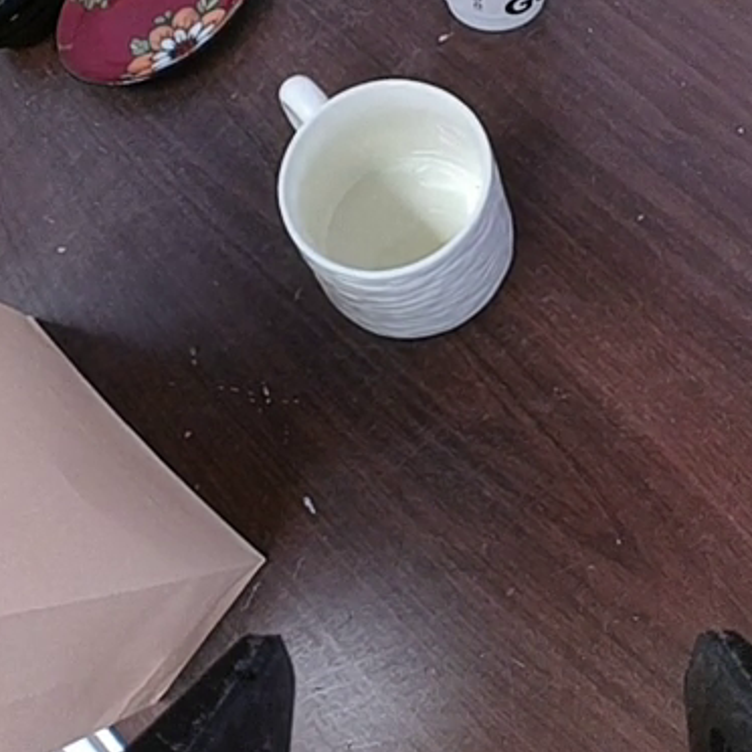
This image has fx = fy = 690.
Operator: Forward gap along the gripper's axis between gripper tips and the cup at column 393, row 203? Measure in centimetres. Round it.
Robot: 27 cm.
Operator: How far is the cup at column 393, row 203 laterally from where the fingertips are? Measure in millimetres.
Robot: 44 mm left.
